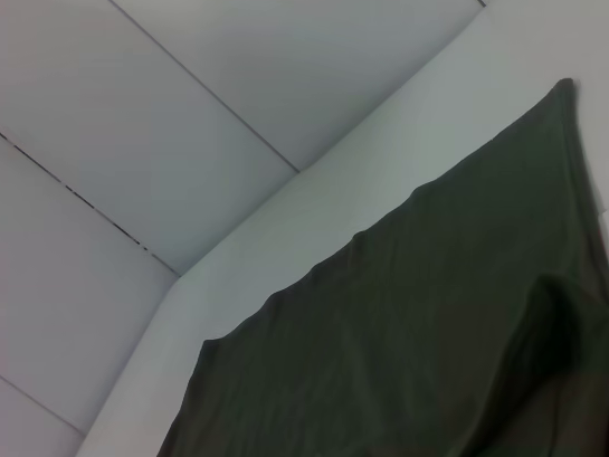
Prompt: Point (x=160, y=48) vs point (x=514, y=34), which is nearer the lens? Tell me briefly.
Response: Looking at point (x=160, y=48) and point (x=514, y=34), what sits nearer the lens is point (x=514, y=34).

Prompt: distance from camera to the panelled wall @ (x=160, y=92)? Tell me briefly.
Response: The panelled wall @ (x=160, y=92) sits 115.1 centimetres from the camera.

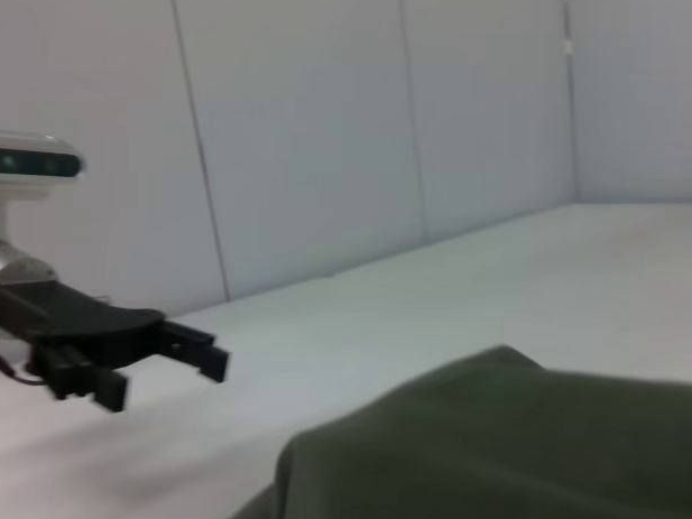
Prompt: Point (x=684, y=349) vs the shirt @ (x=489, y=453), which is nearer the lens? Tell me briefly.
Response: Looking at point (x=684, y=349) and the shirt @ (x=489, y=453), what sits nearer the lens is the shirt @ (x=489, y=453).

Prompt: distance from camera to point (x=166, y=441)? Tell me briefly.
Response: Point (x=166, y=441) sits 54.2 centimetres from the camera.

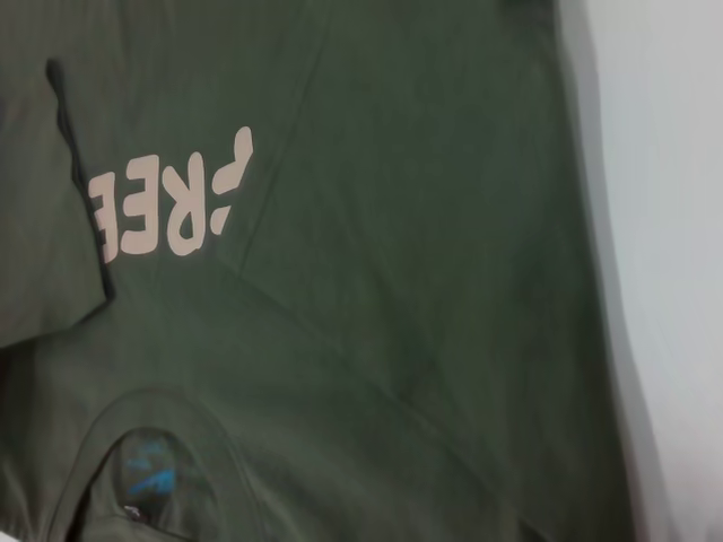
Prompt: Point (x=462, y=440) vs point (x=45, y=440), which is nearer the lens? Tell me briefly.
Response: Looking at point (x=462, y=440) and point (x=45, y=440), what sits nearer the lens is point (x=462, y=440).

Prompt: distance from camera to point (x=633, y=394)? Tell me briefly.
Response: Point (x=633, y=394) sits 21.9 centimetres from the camera.

